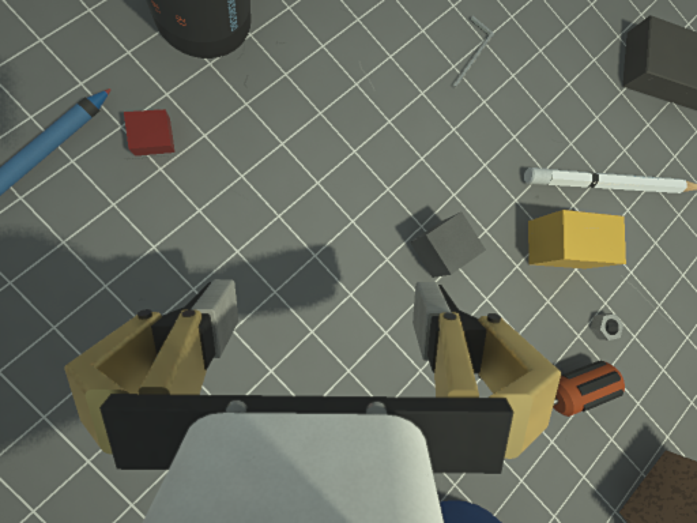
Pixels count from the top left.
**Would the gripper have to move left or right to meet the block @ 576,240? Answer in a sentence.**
To reach the block @ 576,240, the hand has to go right.

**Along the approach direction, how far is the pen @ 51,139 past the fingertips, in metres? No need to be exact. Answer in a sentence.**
The gripper's remaining advance to be level with the pen @ 51,139 is 0.06 metres.

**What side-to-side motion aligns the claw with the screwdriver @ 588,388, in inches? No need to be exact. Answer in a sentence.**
The side-to-side move that centers the gripper on the screwdriver @ 588,388 is 6 inches to the right.

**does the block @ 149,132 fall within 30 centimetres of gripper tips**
yep

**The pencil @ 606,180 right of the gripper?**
yep

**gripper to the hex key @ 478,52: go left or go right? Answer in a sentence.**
Relative to the gripper, the hex key @ 478,52 is on the right.

